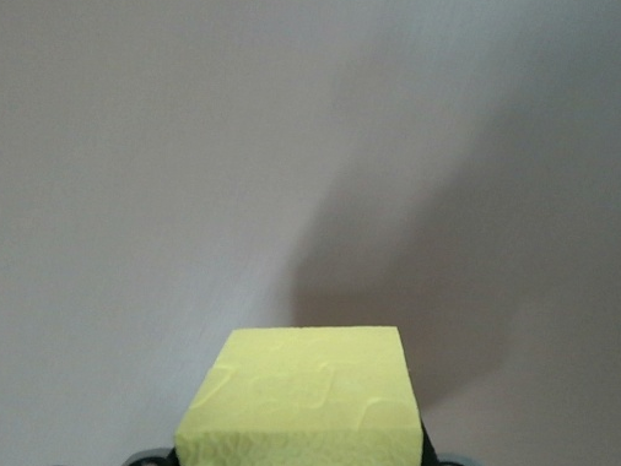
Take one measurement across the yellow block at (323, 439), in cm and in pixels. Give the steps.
Real span ≈ 5.8 cm
Edges: (176, 439), (421, 439)
Span in the image = 421 - 176 = 245 px
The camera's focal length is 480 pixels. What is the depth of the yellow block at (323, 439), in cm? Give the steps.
Depth = focal length × real span / span in the image = 480 × 5.8 / 245 = 11.4 cm
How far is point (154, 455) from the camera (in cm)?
12.0
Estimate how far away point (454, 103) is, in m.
0.19
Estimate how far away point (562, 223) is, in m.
0.19
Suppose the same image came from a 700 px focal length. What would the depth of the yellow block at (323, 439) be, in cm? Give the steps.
Depth = focal length × real span / span in the image = 700 × 5.8 / 245 = 16.6 cm
